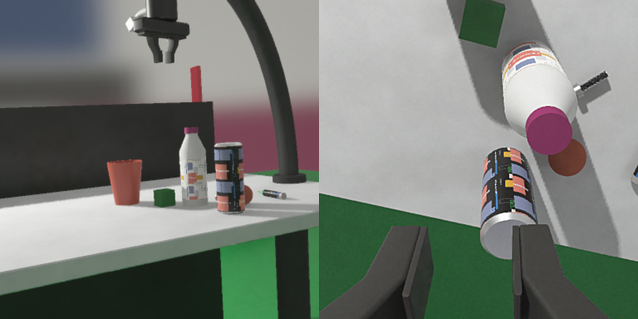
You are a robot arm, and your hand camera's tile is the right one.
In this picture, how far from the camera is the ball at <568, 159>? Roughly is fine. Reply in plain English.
From the viewpoint of this photo, the ball at <568, 159> is 0.39 m away.
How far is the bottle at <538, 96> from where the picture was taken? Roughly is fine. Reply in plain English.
The distance between the lens and the bottle at <538, 96> is 0.26 m.
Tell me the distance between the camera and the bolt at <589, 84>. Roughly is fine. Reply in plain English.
The scene depth at the bolt at <589, 84> is 0.39 m.
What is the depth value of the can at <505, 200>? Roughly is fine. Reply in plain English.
From the viewpoint of this photo, the can at <505, 200> is 0.34 m away.
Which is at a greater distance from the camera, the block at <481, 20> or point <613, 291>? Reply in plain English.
Between the block at <481, 20> and point <613, 291>, the more distant from the lens is point <613, 291>.
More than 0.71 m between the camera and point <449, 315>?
yep
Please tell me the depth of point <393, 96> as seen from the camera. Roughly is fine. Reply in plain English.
By my estimate, point <393, 96> is 0.41 m from the camera.
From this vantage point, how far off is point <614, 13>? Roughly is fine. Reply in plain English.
Measured from the camera, point <614, 13> is 0.36 m away.
